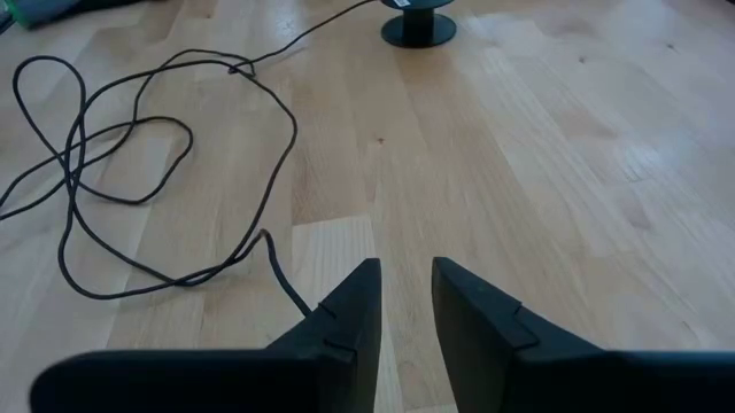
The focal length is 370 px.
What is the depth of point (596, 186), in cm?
20.6
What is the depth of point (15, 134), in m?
0.284
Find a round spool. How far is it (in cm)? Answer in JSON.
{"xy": [422, 29], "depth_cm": 32.5}
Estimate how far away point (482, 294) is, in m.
0.078
